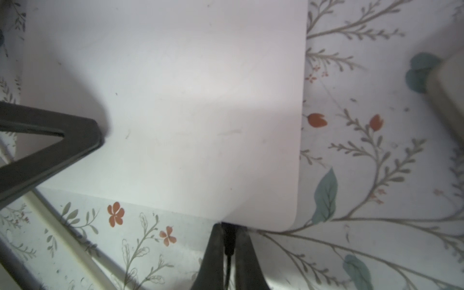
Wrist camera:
(1) If the hand keeps moving straight where it points, how far until the fingertips are level with the white laptop near x=175, y=100 (mm)? No need to be exact.
Solution: 27 mm
(2) Give the two-axis move, ignoring depth, that centers the gripper on the white laptop near x=175, y=100. (Unit: mm) No need to be exact.
Solution: Left: 31 mm, up: 67 mm
(3) From fingertips to the black charger plug near x=228, y=239, what's the distance (mm)? No need to be exact.
Solution: 3 mm
